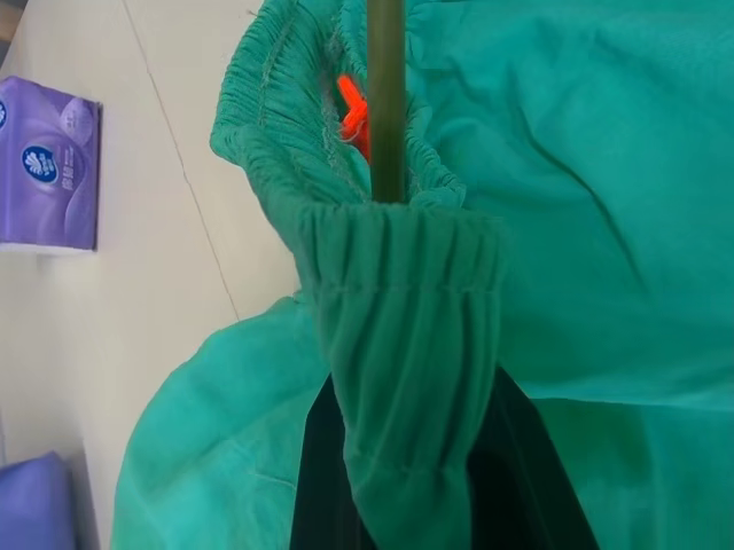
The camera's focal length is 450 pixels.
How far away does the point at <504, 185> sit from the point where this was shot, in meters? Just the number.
0.150
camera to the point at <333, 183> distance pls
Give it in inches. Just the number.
3.6
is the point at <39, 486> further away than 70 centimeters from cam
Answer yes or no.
no
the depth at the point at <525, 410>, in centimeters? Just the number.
6.9
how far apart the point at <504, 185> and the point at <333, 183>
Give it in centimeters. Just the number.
8.0
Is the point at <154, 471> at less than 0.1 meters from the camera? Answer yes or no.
no
